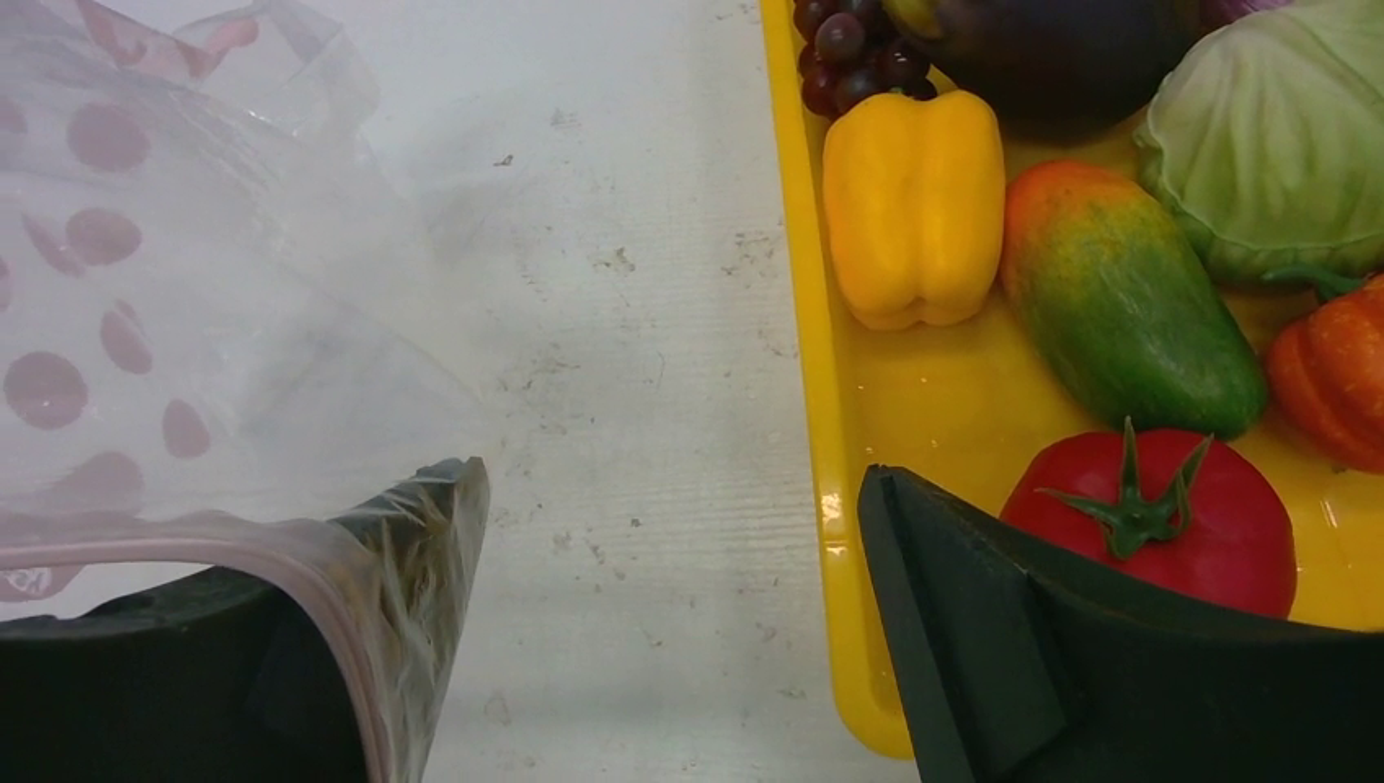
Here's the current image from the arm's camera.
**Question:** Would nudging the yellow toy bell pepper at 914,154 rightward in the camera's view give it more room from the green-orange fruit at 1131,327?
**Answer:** no

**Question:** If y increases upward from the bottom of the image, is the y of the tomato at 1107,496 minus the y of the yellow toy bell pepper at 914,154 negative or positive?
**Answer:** negative

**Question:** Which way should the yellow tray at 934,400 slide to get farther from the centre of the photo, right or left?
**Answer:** right

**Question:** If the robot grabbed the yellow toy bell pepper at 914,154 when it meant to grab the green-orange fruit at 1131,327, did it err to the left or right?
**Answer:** left

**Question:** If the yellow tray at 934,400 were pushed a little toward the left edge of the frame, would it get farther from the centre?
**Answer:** no

